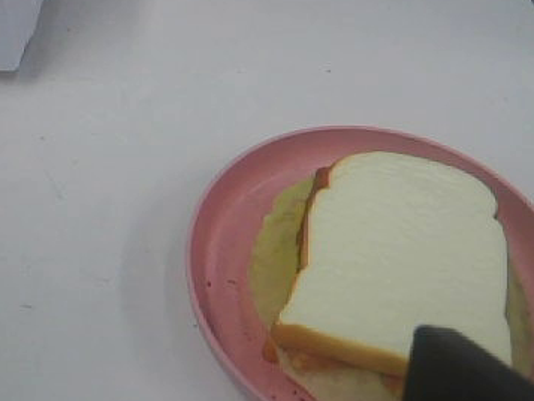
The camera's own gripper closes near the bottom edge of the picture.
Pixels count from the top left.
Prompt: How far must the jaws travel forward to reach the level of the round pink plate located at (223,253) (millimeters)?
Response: 288

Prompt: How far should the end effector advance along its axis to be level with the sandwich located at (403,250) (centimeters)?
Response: 24.0

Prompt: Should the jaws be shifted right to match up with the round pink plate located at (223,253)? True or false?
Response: True.

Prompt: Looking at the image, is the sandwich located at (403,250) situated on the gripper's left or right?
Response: right

